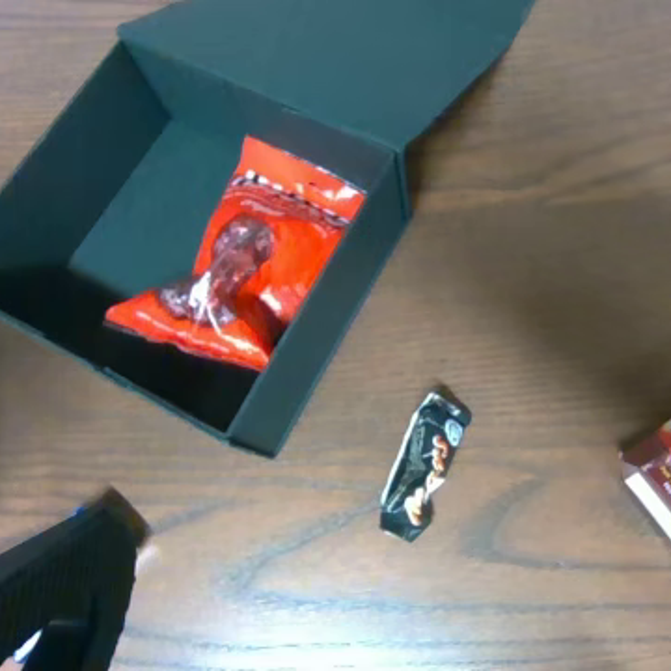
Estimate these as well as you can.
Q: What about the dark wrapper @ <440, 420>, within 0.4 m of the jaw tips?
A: yes
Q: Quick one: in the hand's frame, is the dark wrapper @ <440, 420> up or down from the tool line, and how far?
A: down 0.120 m
